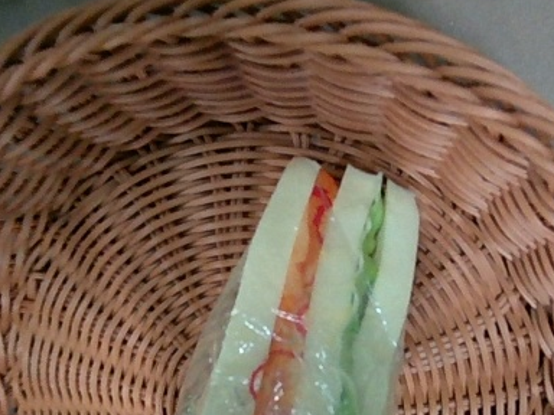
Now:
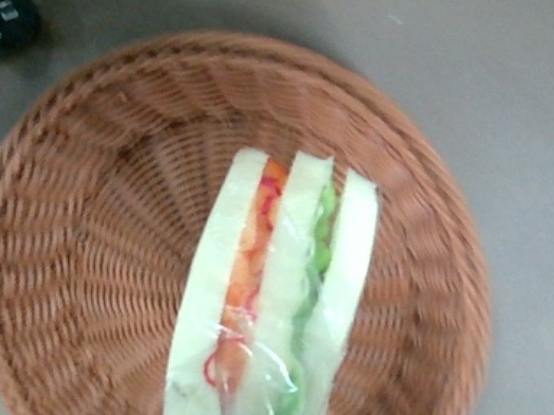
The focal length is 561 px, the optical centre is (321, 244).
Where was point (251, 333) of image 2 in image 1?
moved
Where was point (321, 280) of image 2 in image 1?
moved
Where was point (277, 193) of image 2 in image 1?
moved
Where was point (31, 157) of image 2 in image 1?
out of view
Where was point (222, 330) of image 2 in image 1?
moved
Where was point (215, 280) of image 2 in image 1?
moved
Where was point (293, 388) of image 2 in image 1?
moved
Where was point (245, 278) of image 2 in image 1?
moved
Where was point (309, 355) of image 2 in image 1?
moved
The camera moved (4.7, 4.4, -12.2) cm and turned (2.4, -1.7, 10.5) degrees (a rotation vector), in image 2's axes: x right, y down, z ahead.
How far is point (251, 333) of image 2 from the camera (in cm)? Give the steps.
In image 1: it moved, so can't triangulate
Estimated depth ~ 13.9 cm
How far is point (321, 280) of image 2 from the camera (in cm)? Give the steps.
In image 1: it moved, so can't triangulate
Estimated depth ~ 15.2 cm
